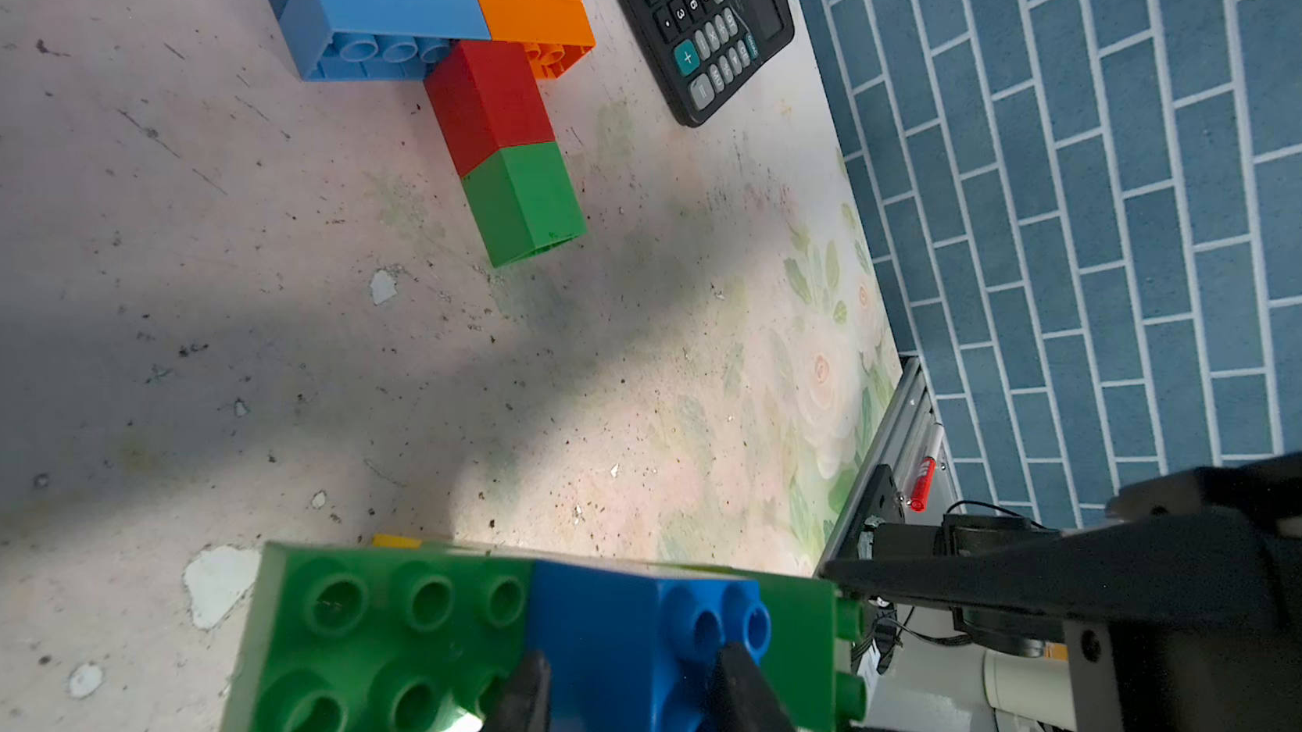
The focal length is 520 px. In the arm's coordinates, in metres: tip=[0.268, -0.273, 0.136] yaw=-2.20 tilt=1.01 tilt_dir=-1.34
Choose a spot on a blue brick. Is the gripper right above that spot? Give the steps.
Blue brick: pixel (603, 614)
Spot straight below the gripper: (631, 651)
Offset right in the picture ≈ -0.004 m
Offset up in the picture ≈ 0.006 m
Picture right, in the arm's axes = (cos(yaw), sin(yaw)) = (cos(-2.20), sin(-2.20)) = (-0.589, -0.808)
Picture up, in the arm's axes = (-sin(yaw), cos(yaw)) = (0.808, -0.589)
Move = offset right × picture right + offset up × picture up = -0.004 × (-0.589, -0.808) + 0.006 × (0.808, -0.589) = (0.007, 0.000) m
Target = tip + move = (0.268, -0.273) + (0.007, 0.000) = (0.275, -0.273) m
Distance to move = √(0.007² + 0.000²) = 0.007 m
Lined up (within 0.02 m)? 0.007 < 0.02, so yes
